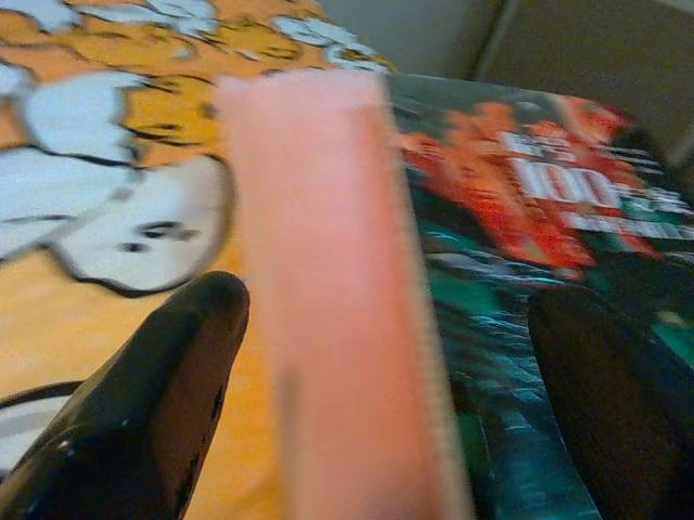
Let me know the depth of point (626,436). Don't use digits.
sixty-nine millimetres
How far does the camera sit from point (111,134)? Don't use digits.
three hundred eighty millimetres
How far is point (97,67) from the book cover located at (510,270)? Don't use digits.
five hundred one millimetres
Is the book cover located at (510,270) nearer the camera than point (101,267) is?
yes
